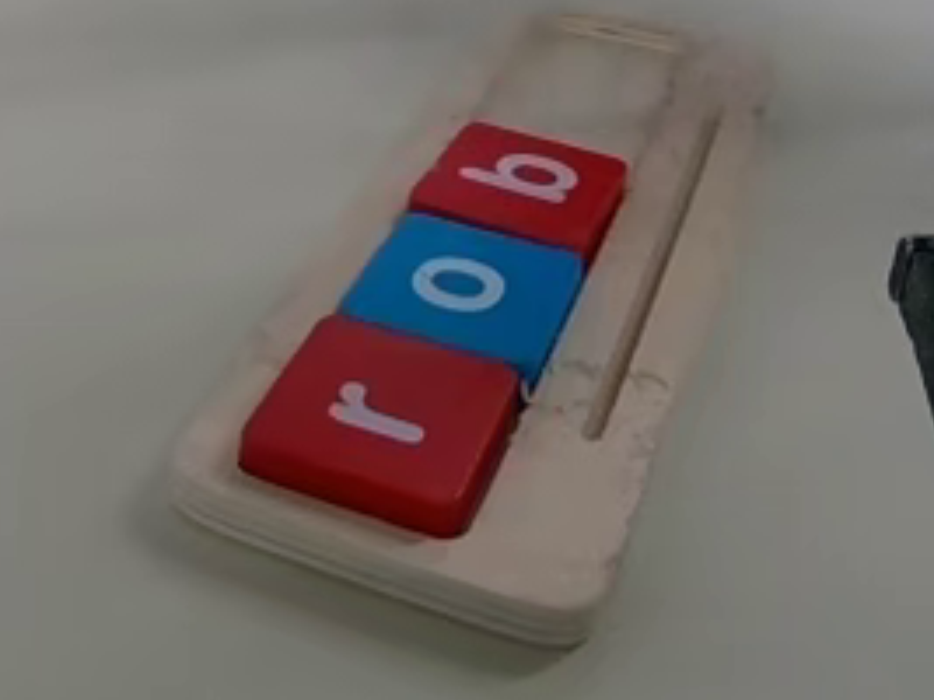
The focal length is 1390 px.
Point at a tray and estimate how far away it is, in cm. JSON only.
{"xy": [561, 519], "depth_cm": 16.8}
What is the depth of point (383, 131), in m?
0.26
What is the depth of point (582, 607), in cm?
15.7
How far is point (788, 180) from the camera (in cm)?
25.0
